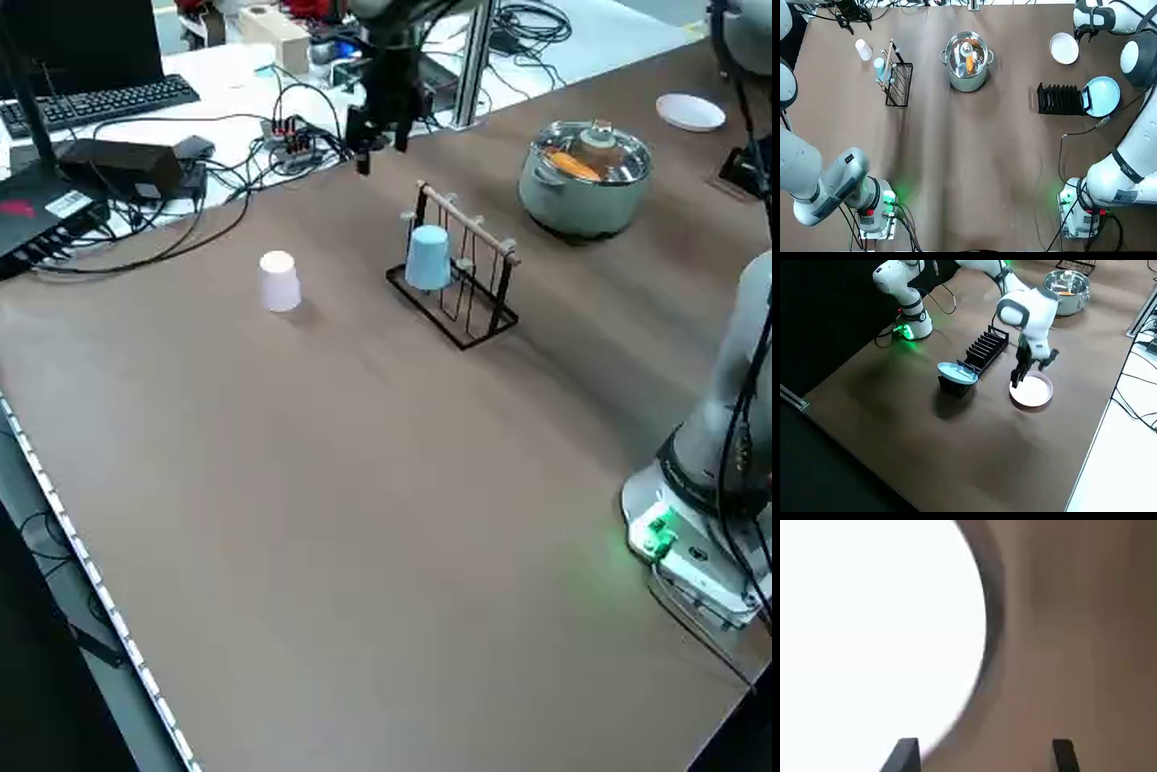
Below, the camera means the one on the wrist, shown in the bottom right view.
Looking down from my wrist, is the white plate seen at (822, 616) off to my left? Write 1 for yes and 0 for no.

1

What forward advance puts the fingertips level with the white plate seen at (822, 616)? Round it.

0.08 m.

